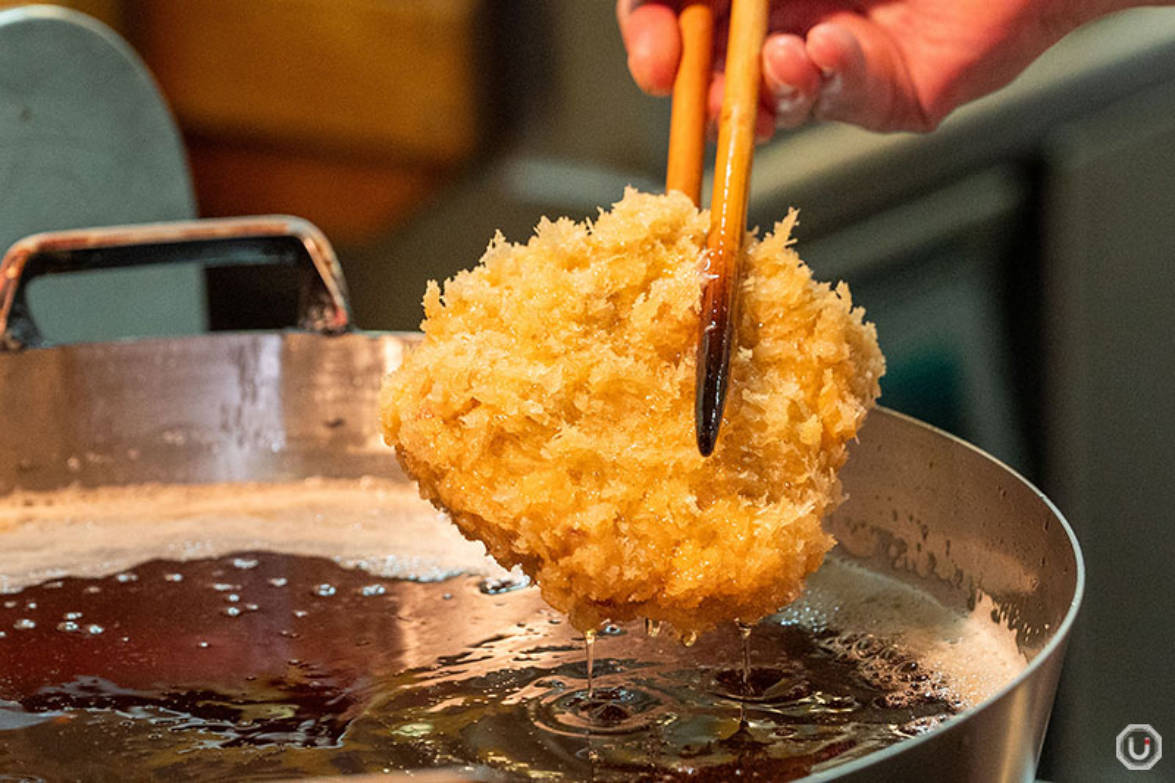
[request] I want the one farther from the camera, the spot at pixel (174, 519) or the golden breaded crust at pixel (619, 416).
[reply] the spot at pixel (174, 519)
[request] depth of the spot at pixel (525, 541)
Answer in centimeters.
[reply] about 49.8 centimeters
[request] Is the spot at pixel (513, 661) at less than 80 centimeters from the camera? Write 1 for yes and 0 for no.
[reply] 1
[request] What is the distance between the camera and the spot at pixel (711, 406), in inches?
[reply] about 19.7 inches
